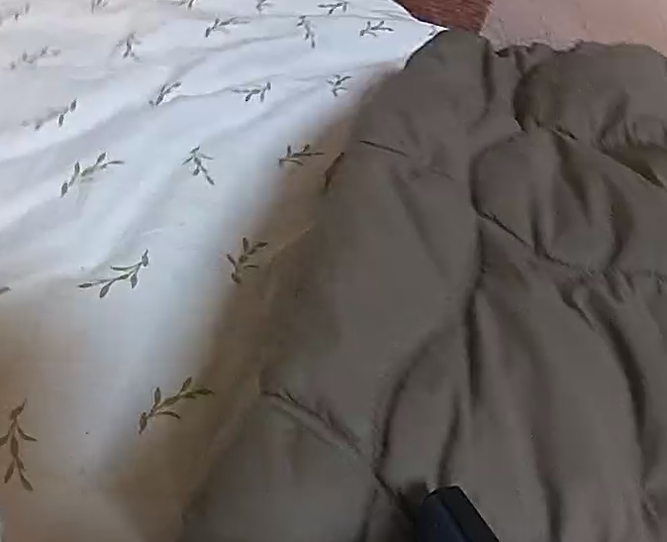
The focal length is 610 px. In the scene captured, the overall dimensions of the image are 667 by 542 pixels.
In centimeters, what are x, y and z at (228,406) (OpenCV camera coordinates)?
(-3.4, 4.5, 19.5)

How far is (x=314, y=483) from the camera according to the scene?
12.1cm

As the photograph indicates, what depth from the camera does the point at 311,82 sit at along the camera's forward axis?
322mm

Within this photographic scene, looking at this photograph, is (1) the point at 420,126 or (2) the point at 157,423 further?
(1) the point at 420,126

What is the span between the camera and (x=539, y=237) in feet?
0.60

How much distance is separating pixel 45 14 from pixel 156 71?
83 millimetres

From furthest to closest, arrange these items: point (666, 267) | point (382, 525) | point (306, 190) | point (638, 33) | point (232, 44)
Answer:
point (638, 33)
point (232, 44)
point (306, 190)
point (666, 267)
point (382, 525)

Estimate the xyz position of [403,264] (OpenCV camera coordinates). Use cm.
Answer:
(1.8, -0.2, 16.1)

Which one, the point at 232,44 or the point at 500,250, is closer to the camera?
the point at 500,250

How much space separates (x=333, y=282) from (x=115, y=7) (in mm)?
249

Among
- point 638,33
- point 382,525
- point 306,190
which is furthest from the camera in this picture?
point 638,33

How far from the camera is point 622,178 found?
19.5 cm

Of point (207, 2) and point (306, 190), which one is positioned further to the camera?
point (207, 2)

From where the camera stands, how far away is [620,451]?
0.13 metres

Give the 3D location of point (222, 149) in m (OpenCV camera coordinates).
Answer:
(-0.048, -0.055, 0.265)

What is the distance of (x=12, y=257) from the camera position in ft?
0.64

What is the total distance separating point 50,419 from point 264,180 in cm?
14.2

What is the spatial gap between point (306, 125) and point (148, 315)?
14.2cm

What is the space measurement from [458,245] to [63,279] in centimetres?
13.2

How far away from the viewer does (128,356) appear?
190 mm

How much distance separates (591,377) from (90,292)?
0.16 meters

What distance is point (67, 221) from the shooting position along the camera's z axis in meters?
0.21

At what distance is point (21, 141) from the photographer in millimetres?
229
